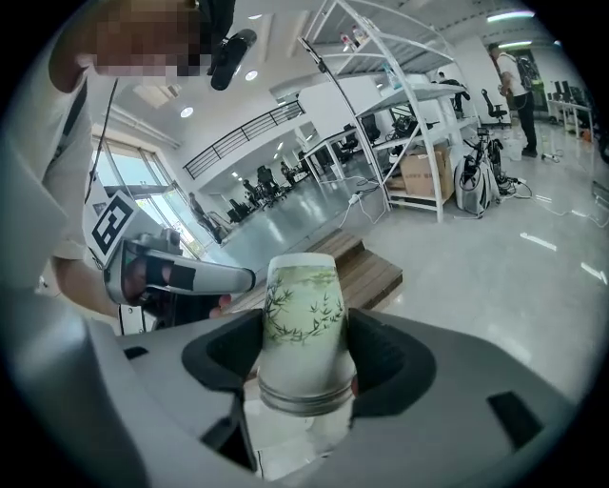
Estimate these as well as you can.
- Could you estimate how far the paper cup seen at <303, 285> is from the camera?
Options: 0.4 m | 0.1 m | 0.2 m
- 0.1 m
- Measure how far pixel <271, 191> and pixel <293, 335> are from each other.
Options: 2.5 m | 4.2 m
- 4.2 m
- From this vantage point, how far off is pixel <271, 191>?
Options: 6.5 m | 10.7 m | 3.9 m | 2.3 m
- 3.9 m
